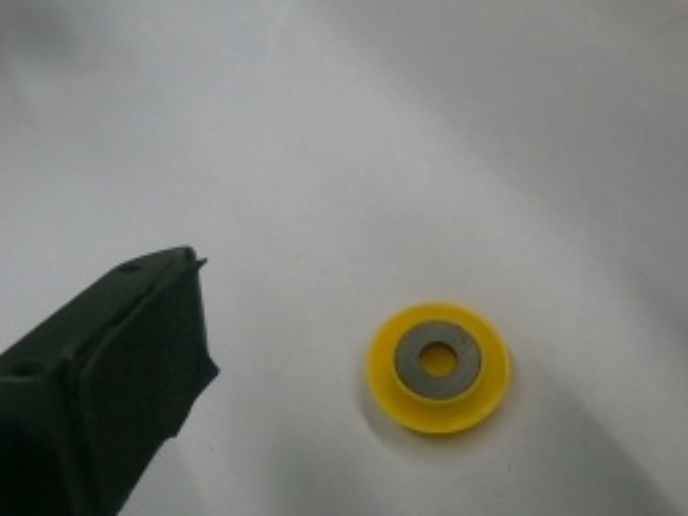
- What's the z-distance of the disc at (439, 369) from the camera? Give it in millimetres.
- about 121 mm
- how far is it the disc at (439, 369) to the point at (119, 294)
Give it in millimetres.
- about 67 mm
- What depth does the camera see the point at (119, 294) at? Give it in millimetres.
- about 78 mm
